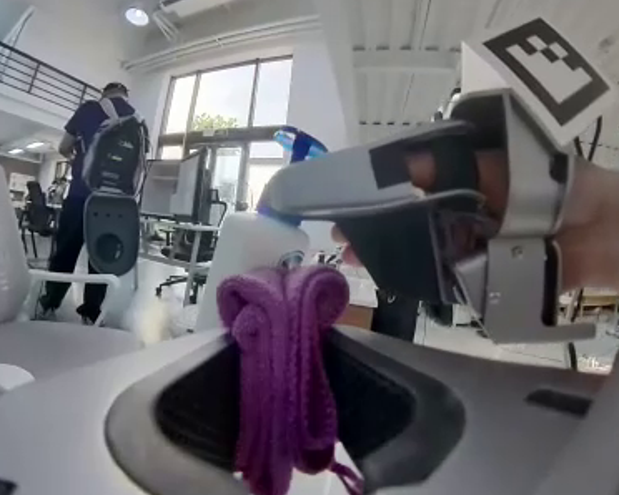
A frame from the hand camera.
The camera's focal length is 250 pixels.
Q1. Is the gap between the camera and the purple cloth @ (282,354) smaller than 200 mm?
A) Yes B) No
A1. A)

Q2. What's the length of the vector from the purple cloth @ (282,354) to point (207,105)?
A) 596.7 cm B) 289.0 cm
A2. A)

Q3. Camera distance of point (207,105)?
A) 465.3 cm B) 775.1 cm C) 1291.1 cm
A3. A)

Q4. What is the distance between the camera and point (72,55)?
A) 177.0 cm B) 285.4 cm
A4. B)

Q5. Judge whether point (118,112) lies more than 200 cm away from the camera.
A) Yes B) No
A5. B)

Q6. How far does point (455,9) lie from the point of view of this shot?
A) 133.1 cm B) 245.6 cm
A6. A)

